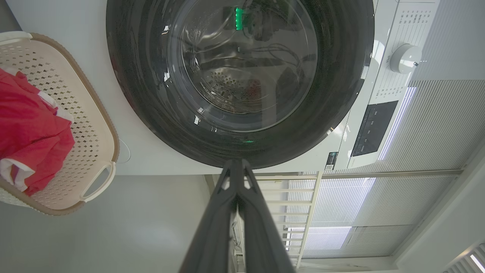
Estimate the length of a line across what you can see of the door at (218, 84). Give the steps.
True size ≈ 47.7 cm
Edges: (119, 84), (362, 84)
Size in pixels = 362 − 119 = 243 px
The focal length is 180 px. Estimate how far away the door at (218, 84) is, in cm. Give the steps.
Depth = focal length × true size ÷ size in pixels = 180 × 47.7 ÷ 243 = 35.3 cm
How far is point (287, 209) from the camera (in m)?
2.187
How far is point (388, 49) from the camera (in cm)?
35.4
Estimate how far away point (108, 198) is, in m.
0.591
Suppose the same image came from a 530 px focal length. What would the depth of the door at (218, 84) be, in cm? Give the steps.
Depth = focal length × true size ÷ size in pixels = 530 × 47.7 ÷ 243 = 104.0 cm
